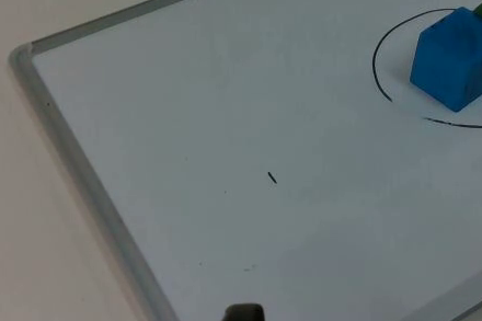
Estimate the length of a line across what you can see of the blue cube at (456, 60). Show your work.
True size ≈ 6.7 cm
Edge pixels: (435, 97), (481, 19)
Size in pixels = sqrt((481 - 435)^2 + (97 - 19)^2) = 91 px
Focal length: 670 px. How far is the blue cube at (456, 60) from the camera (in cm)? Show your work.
Depth = focal length * true size / size in pixels = 670 * 6.7 / 91 = 49.3 cm
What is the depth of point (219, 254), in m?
0.442
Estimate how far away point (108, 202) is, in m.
0.472
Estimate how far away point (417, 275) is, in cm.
43.2
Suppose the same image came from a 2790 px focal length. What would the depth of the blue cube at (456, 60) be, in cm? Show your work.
Depth = focal length * true size / size in pixels = 2790 * 6.7 / 91 = 205.4 cm
